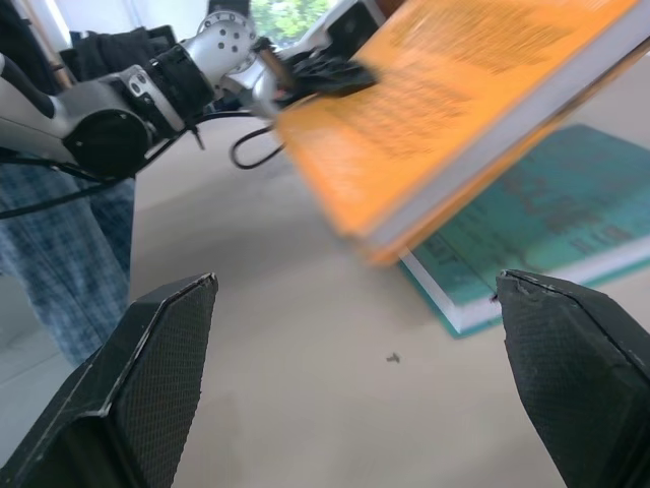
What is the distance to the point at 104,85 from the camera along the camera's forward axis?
1.151ft

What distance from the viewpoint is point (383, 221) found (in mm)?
196

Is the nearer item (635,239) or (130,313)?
(130,313)

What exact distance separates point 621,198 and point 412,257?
0.160 meters

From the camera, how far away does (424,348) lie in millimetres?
251

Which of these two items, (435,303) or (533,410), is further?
(435,303)

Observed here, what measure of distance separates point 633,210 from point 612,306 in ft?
0.875

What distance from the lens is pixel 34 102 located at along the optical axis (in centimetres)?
30.0

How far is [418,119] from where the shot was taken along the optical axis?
0.220 metres

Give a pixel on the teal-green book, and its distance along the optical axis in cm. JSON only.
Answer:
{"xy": [538, 239], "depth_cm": 27.1}

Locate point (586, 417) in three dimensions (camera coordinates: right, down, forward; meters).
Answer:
(0.045, 0.029, 0.066)

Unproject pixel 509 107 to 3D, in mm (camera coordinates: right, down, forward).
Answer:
(87, -62, 182)

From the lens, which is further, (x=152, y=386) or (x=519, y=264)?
(x=519, y=264)

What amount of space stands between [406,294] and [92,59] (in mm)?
1037

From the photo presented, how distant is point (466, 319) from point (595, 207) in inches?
5.33

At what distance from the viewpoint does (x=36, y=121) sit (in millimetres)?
304

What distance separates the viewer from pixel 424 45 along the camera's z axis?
0.260m

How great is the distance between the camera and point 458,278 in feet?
0.837
